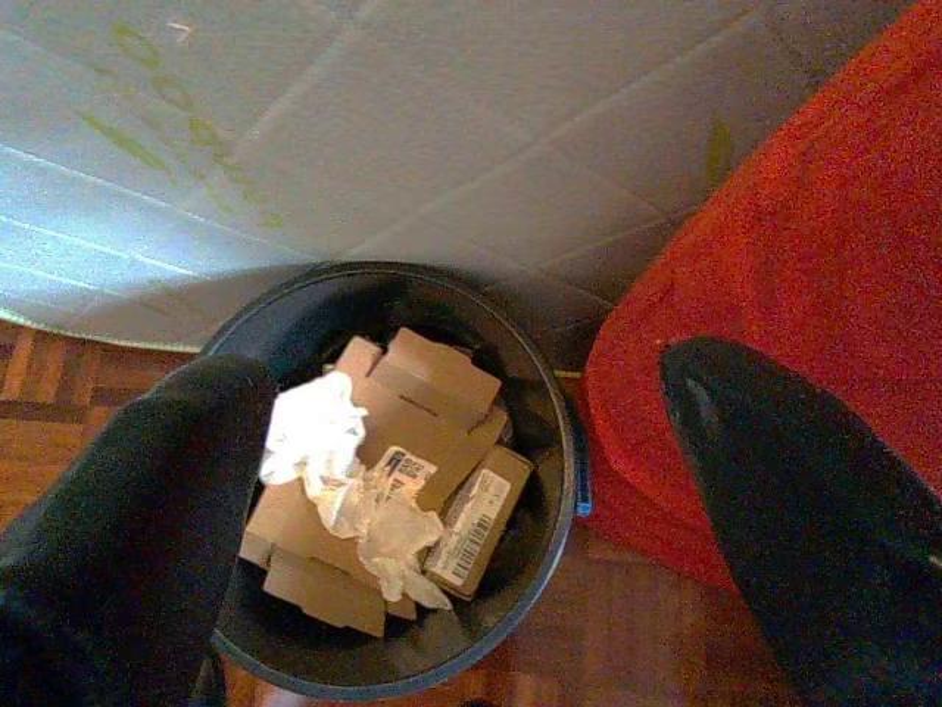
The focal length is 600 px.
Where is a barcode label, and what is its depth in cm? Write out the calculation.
Pixel: (480, 523)
Edge pixels: (443, 579), (492, 472)
Size in pixels = √((492 - 443)² + (579 - 472)²) = 118 px
True size ≈ 9.7 cm
Depth = focal length × true size / size in pixels = 600 × 9.7 / 118 = 49.3 cm
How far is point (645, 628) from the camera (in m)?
0.61
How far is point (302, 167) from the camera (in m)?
0.30
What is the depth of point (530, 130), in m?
0.26
